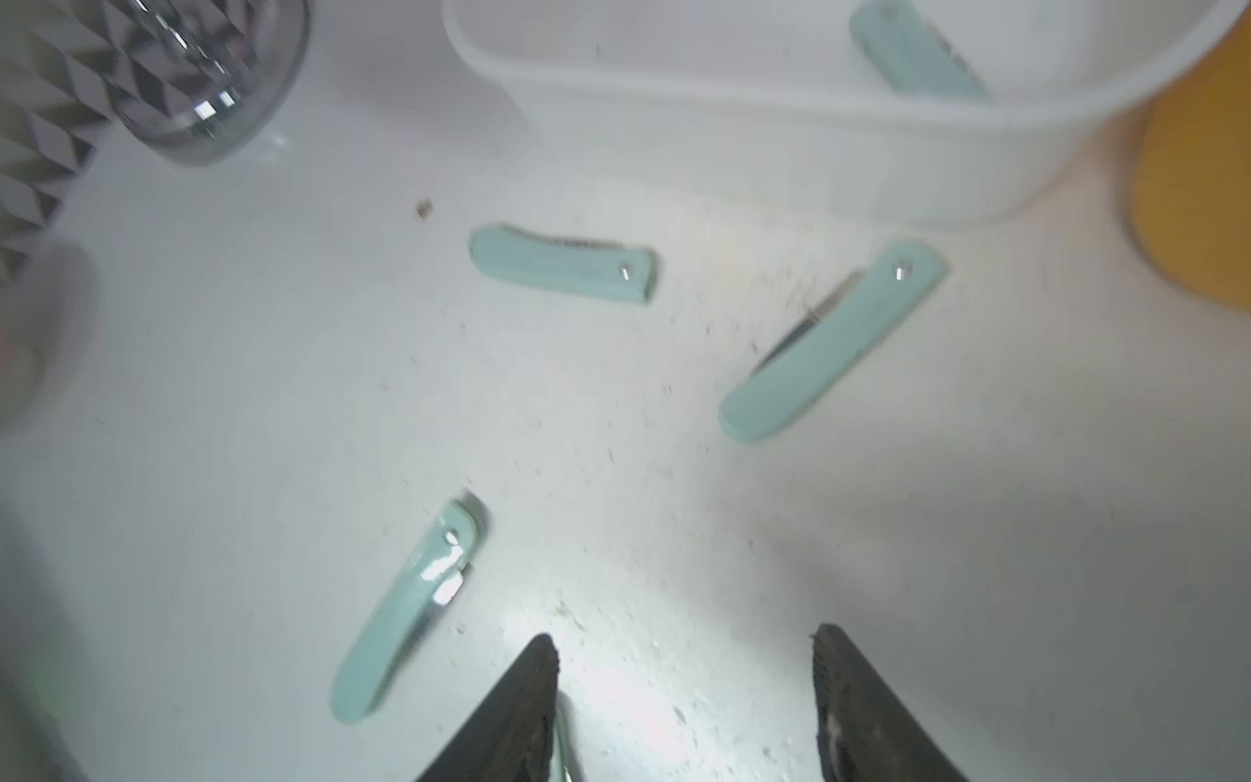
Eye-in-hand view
how wide would u say the pale mint fruit knife seen at [849, 321] is
Reply in plain English. Answer: Something like 2.5 cm.
How far from the camera would you say the pale mint fruit knife seen at [849, 321] is? Reply in plain English. Answer: The camera is 17.2 cm from the pale mint fruit knife seen at [849, 321].
The pale mint fruit knife seen at [849, 321], length end to end? Reply in plain English. Answer: Maybe 10.2 cm.
